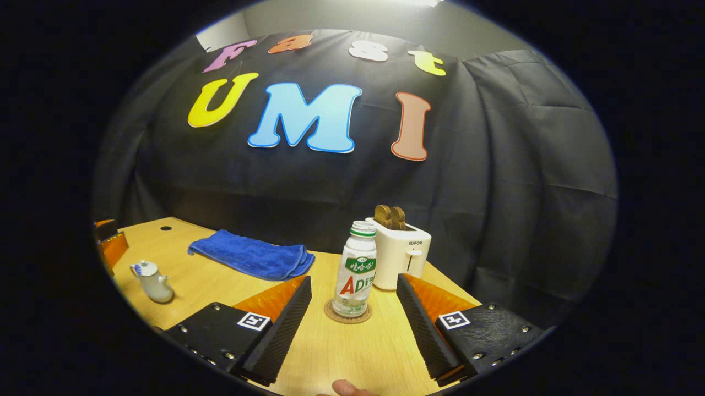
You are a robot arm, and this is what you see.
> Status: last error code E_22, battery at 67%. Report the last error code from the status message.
The last error code is E_22.
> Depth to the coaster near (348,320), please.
10.0 inches.
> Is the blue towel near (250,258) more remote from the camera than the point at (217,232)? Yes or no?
No.
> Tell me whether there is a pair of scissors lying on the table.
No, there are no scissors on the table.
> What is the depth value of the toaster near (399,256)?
14.1 inches.
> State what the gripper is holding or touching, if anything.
The gripper doesn't appear to be holding anything; its jaws are open.
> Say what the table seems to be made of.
Light-coloured wood
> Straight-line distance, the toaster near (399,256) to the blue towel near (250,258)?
14.2 inches.
